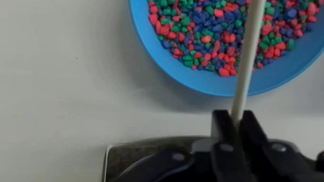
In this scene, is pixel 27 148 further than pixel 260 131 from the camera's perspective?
Yes

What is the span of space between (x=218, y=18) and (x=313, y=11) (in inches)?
3.17

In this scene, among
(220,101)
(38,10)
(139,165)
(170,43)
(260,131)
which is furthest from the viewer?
(220,101)

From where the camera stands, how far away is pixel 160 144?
0.383m

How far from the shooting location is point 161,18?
29.8cm

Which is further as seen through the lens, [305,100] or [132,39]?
[305,100]

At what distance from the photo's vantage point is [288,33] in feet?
1.010

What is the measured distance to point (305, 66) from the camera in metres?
0.294

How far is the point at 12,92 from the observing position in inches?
14.28

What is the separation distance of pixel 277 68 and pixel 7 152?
303mm

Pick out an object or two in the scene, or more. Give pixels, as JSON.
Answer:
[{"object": "pale chopstick", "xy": [254, 20]}]

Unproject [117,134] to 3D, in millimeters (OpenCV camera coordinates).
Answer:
(-49, 49, 384)

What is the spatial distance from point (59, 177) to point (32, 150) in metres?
0.045

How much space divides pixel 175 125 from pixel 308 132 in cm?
15.2

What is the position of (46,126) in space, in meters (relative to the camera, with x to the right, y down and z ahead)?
(-0.126, 0.039, 0.378)

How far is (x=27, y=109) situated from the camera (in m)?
0.370

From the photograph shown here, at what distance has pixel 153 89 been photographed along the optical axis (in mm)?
364

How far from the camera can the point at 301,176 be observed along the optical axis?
101 millimetres
